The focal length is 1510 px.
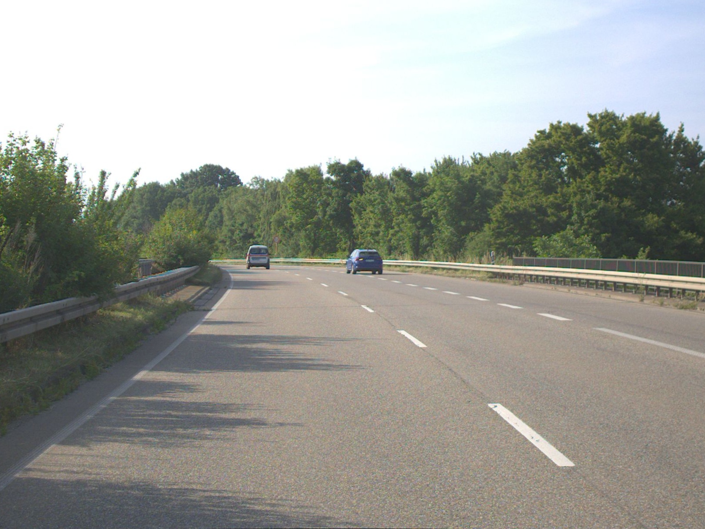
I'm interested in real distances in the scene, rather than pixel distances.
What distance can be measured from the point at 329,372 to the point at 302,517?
9494mm

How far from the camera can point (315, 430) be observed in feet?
40.7

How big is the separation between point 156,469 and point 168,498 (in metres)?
1.23

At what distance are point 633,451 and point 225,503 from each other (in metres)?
3.68

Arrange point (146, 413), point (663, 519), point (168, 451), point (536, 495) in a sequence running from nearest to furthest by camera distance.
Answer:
1. point (663, 519)
2. point (536, 495)
3. point (168, 451)
4. point (146, 413)

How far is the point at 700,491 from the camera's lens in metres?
9.53

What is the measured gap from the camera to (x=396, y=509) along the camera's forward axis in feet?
29.0

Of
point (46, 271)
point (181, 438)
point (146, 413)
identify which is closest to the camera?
point (181, 438)

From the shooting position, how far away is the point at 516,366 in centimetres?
1886

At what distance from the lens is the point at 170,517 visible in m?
8.49

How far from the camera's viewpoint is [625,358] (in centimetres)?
2040

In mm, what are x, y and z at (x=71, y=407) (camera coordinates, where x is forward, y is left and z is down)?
(14162, 2642, 1335)

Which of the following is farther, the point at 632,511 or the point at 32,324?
the point at 32,324

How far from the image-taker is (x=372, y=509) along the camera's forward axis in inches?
347

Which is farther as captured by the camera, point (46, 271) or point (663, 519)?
point (46, 271)

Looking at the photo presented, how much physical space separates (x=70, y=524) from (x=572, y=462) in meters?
3.96

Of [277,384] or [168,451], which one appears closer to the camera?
[168,451]

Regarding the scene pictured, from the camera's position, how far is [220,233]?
65.4m

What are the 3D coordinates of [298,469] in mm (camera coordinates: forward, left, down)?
(10314, 372, 1389)

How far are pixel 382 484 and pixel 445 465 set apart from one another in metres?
0.93

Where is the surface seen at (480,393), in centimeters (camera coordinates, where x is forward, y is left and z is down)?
(1544, -131, 131)

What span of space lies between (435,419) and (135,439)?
289 cm

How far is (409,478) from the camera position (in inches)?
390
